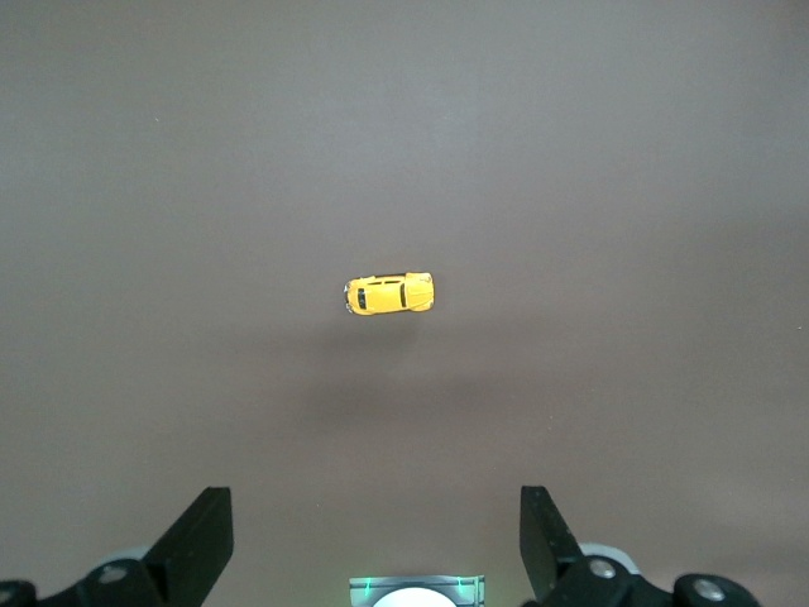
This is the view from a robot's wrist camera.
(1) In the camera's picture, would you move the gripper up or down to point at the yellow beetle car?
1: down
2: up
Solution: 2: up
(2) Find the distance between the yellow beetle car and the camera.
1: 59 cm
2: 27 cm
Solution: 1: 59 cm
